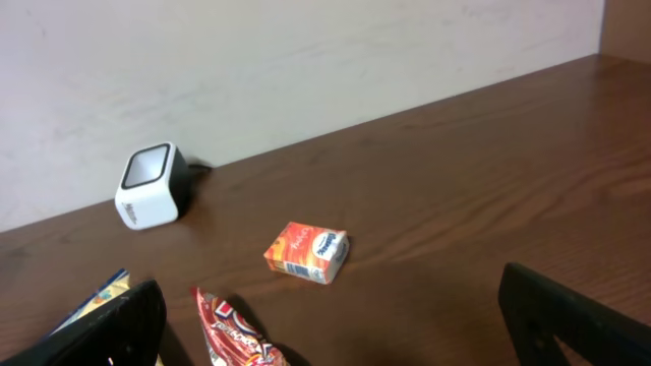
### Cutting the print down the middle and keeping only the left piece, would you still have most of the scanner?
yes

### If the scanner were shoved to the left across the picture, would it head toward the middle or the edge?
the edge

